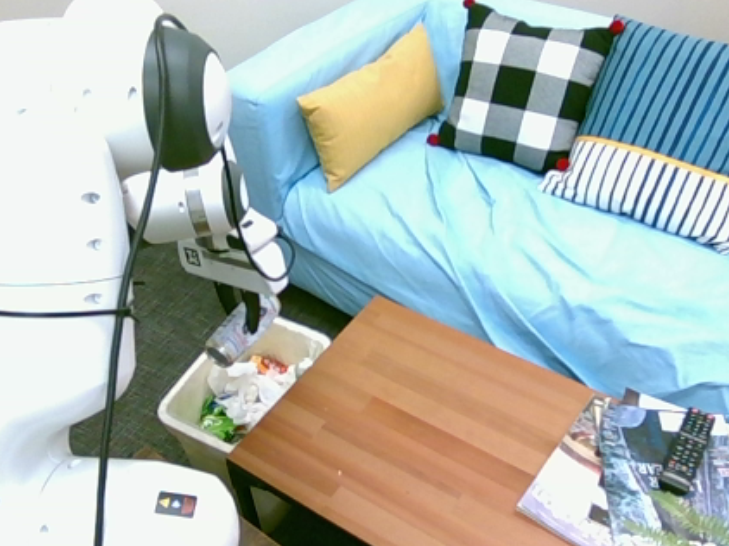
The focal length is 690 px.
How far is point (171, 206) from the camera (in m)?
0.875
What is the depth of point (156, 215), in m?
0.876
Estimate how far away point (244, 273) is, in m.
1.044
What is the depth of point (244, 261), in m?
1.032
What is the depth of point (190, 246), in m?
1.088
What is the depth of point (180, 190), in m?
0.875
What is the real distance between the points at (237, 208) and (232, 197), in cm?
1.6
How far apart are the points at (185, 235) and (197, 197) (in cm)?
5.9
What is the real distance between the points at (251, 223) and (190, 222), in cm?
13.4
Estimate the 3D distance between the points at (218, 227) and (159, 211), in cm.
7.7
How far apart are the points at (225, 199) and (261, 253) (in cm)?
13.6
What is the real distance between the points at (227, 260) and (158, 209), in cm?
19.3
